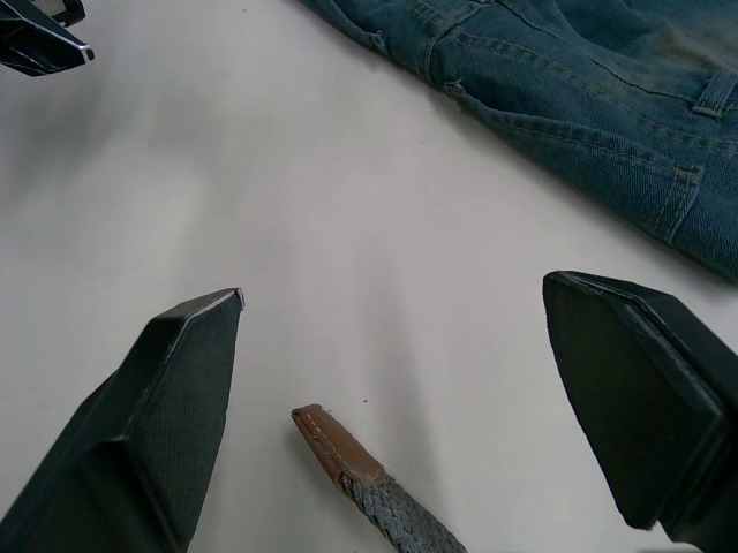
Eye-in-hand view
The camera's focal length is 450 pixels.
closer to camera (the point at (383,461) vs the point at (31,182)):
The point at (383,461)
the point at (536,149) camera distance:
10.2 inches
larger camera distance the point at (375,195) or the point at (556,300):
The point at (375,195)
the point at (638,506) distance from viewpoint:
2.7 inches
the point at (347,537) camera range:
5.9 inches
